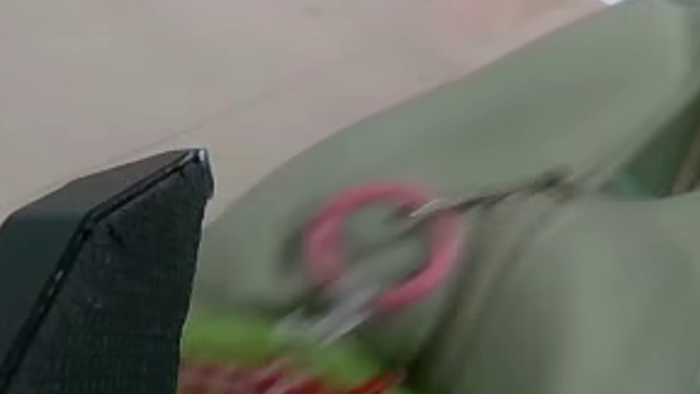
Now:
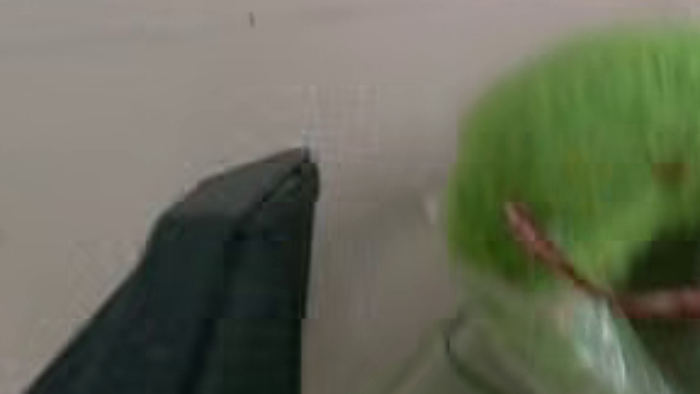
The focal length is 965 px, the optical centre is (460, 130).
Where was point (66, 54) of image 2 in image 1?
out of view
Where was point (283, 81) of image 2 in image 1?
hidden
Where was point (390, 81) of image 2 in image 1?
hidden
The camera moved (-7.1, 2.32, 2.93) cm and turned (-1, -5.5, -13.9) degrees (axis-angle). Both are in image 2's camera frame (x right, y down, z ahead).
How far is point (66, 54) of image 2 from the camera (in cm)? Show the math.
Match in image 1: out of view, so can't triangulate
Estimated depth: about 26.5 cm
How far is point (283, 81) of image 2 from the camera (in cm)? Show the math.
Match in image 1: hidden, so can't triangulate
Estimated depth: about 30.6 cm
